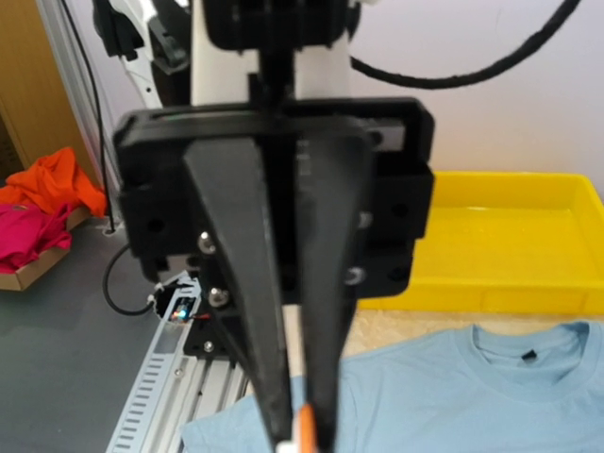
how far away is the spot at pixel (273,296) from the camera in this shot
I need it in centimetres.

Approx. 10.2 cm

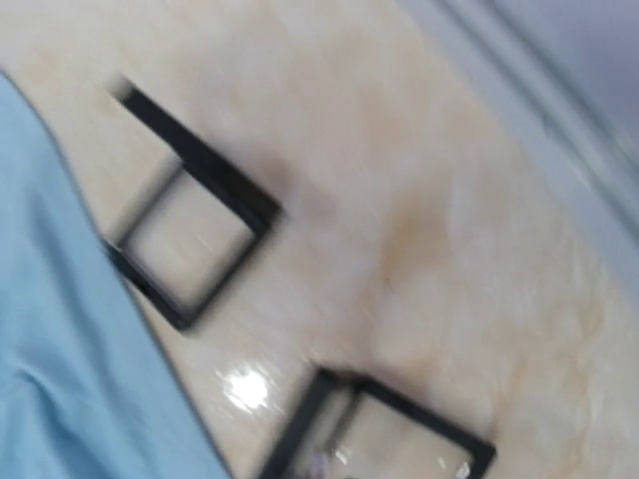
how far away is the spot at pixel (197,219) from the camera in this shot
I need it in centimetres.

Approx. 26.9 cm

